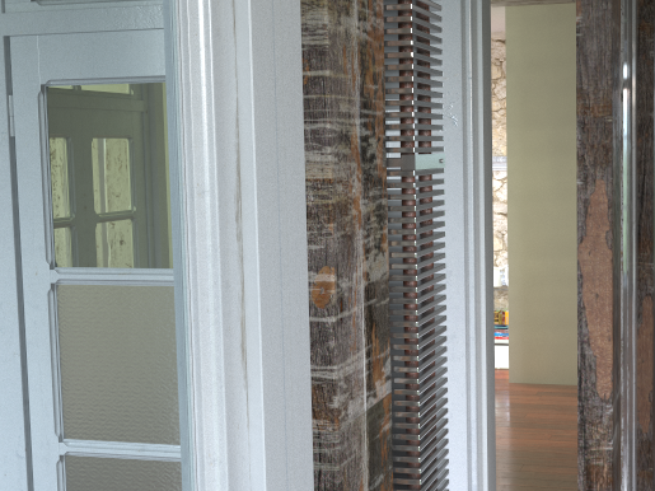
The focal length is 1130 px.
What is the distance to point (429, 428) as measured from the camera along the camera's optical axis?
1.06 meters

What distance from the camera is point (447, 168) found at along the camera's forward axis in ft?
8.07

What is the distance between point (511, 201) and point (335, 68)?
8.09m

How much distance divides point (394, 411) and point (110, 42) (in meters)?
0.51

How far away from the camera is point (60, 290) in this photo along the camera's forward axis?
598 millimetres

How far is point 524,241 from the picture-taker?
8.83 m

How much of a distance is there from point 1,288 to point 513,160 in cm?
844

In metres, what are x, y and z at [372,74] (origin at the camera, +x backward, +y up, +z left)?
(-0.97, 0.15, -0.04)

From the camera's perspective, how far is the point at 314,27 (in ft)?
2.85

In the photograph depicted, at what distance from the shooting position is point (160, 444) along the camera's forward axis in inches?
27.5

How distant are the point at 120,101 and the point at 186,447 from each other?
0.23m

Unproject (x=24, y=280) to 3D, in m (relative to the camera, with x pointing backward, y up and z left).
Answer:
(-0.57, -0.02, 0.15)

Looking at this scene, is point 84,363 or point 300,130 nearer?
point 84,363

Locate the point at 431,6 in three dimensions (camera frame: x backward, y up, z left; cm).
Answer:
(-107, 23, -10)

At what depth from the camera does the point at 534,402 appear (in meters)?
8.24

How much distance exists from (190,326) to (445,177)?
177 cm

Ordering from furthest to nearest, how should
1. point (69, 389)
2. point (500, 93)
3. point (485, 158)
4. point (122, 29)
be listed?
1. point (500, 93)
2. point (485, 158)
3. point (122, 29)
4. point (69, 389)

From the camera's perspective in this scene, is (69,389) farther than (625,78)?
No

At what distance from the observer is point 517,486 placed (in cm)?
622

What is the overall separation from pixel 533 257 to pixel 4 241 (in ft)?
27.7

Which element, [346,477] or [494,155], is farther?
[494,155]

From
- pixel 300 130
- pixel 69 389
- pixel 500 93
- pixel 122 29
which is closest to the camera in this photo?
pixel 69 389

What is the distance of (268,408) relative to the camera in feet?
2.59
